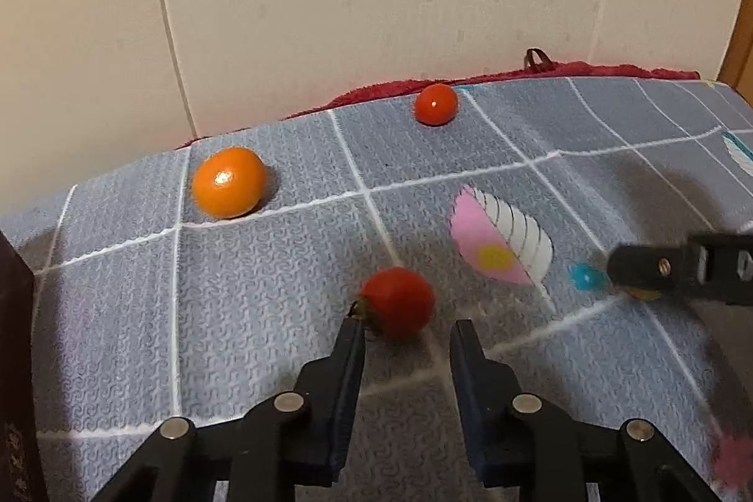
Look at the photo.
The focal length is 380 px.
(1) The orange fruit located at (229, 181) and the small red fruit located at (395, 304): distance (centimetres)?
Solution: 10.4 centimetres
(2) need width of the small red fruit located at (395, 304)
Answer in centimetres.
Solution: 2.7 centimetres
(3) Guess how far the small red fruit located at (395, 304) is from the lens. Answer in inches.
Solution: 5.3 inches
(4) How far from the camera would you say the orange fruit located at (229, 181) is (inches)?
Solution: 6.8 inches
